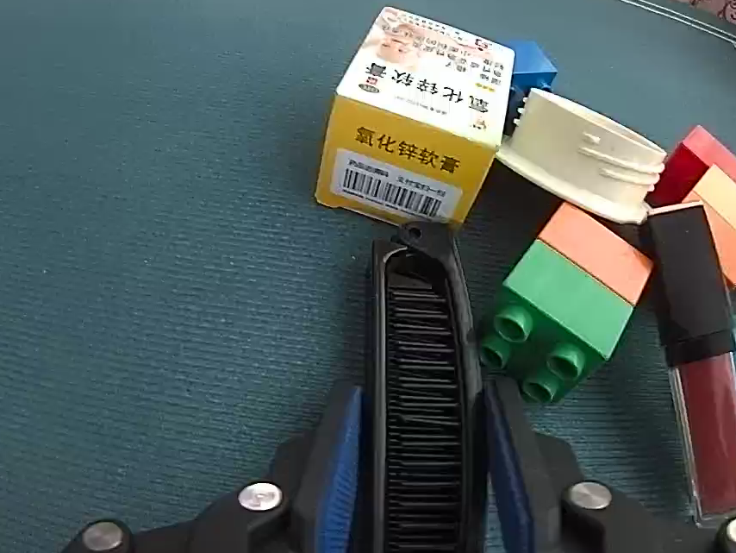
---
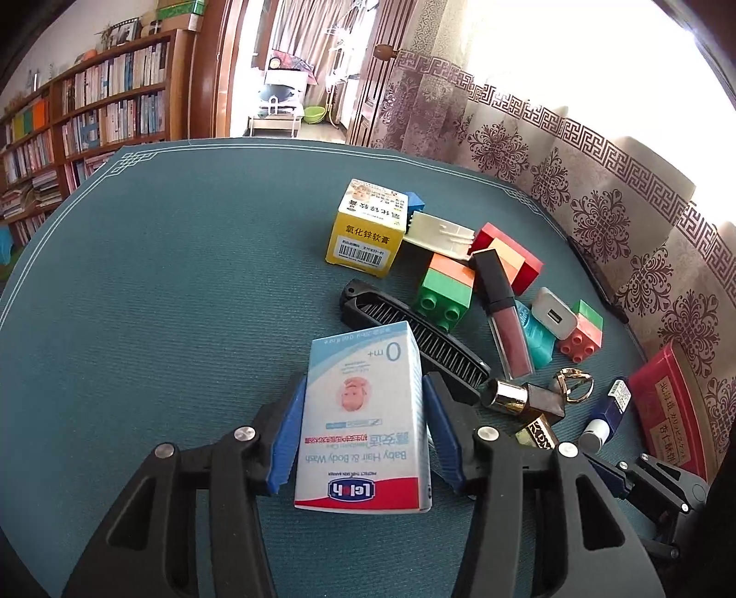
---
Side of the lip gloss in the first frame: right.
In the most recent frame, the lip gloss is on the right.
